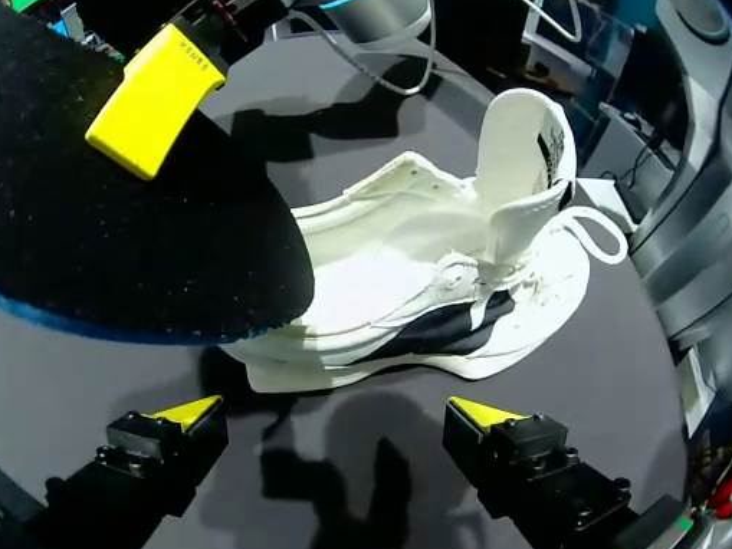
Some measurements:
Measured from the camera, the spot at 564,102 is 2.45 m away.
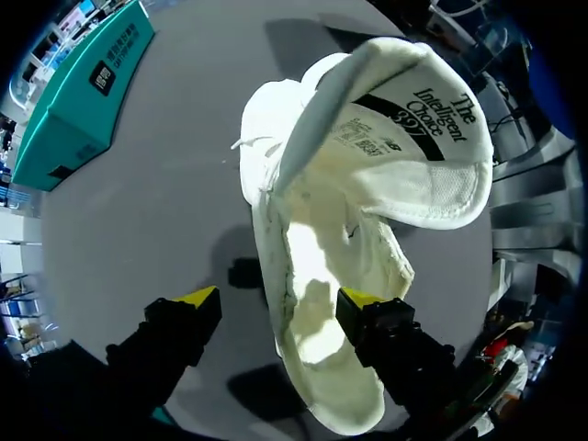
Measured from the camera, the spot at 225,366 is 0.17 m away.
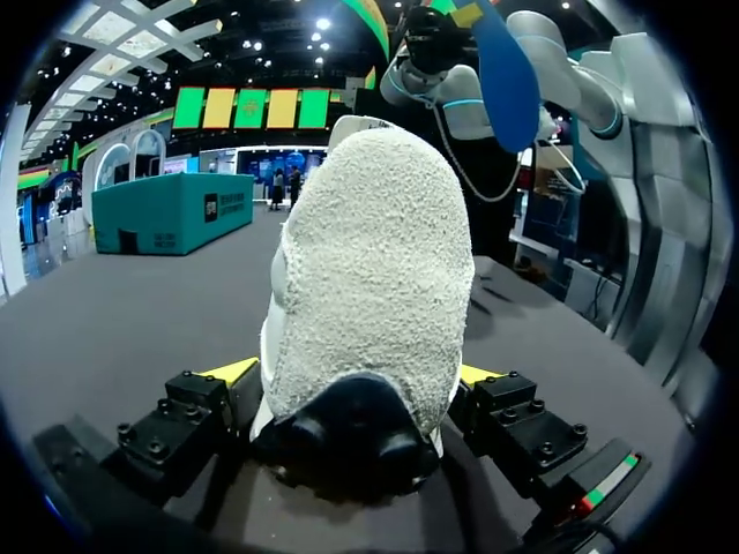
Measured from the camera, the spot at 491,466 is 0.08 m away.
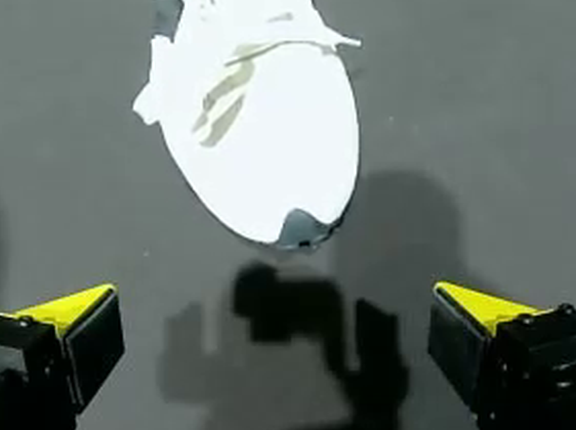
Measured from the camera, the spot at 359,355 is 0.23 m away.
